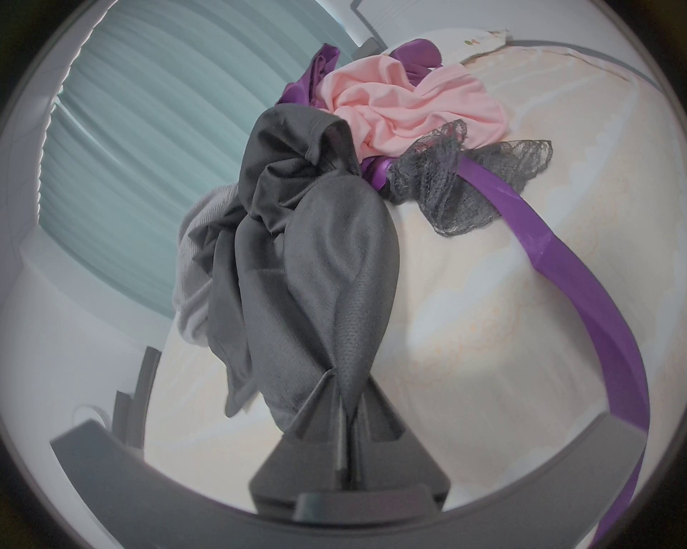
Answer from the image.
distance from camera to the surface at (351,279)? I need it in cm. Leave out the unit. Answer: 9.2
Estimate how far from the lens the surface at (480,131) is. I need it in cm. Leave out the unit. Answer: 8.2
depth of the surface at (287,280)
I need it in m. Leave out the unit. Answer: 0.118
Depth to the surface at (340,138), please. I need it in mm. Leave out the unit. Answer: 115
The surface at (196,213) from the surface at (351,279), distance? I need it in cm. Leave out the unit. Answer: 26.0
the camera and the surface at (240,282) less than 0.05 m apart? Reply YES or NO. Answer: NO
